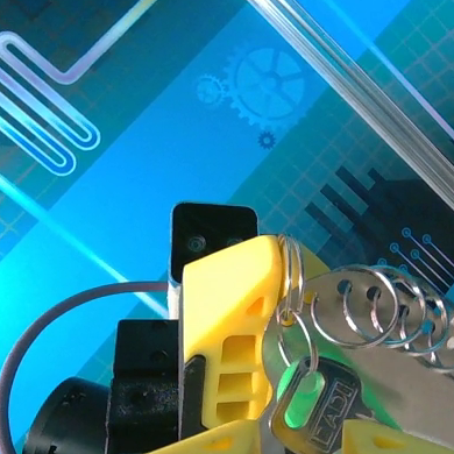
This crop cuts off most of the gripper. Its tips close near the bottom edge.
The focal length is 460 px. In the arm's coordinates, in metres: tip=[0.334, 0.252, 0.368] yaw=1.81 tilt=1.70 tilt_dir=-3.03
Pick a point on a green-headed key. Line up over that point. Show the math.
Green-headed key: at (313, 406)
Going straight down, the gripper lands: below the picture
Offset right in the picture ≈ 0.000 m
Offset up in the picture ≈ 0.020 m
Picture right, in the arm's axes = (cos(yaw), sin(yaw)) = (cos(1.81), sin(1.81)) = (-0.237, 0.972)
Picture up, in the arm's axes = (-sin(yaw), cos(yaw)) = (-0.972, -0.237)
Move = offset right * picture right + offset up * picture up = 0.000 * (-0.237, 0.972) + 0.020 * (-0.972, -0.237) = (-0.019, -0.005) m
Target = tip + move = (0.334, 0.252) + (-0.019, -0.005) = (0.315, 0.247) m
Distance to move = sqrt((-0.019)^2 + (-0.005)^2) = 0.01965 m
Lined up already (within 0.02 m)? 0.01965 < 0.02, so yes
